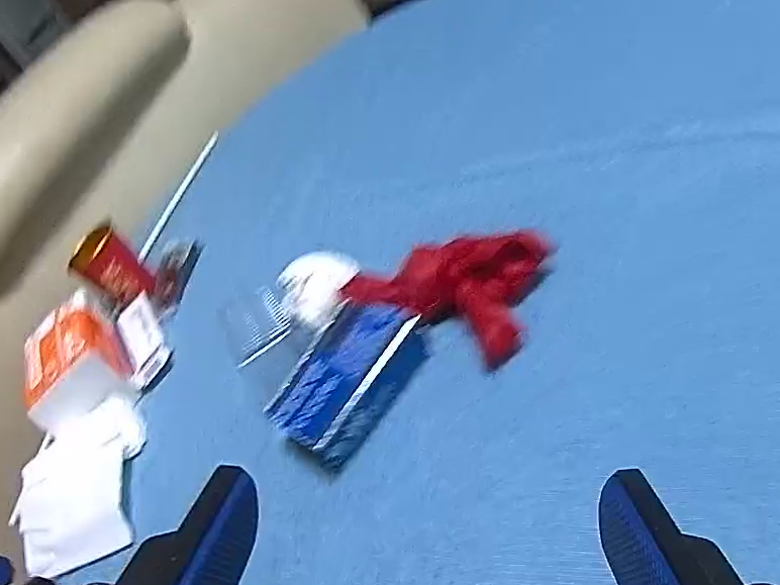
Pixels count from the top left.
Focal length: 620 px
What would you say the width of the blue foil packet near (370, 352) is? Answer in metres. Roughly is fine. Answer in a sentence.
My estimate is 0.06 meters.
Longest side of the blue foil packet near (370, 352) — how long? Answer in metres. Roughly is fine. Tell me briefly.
around 0.09 meters
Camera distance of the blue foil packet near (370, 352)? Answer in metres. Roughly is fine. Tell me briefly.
0.34 meters, roughly.
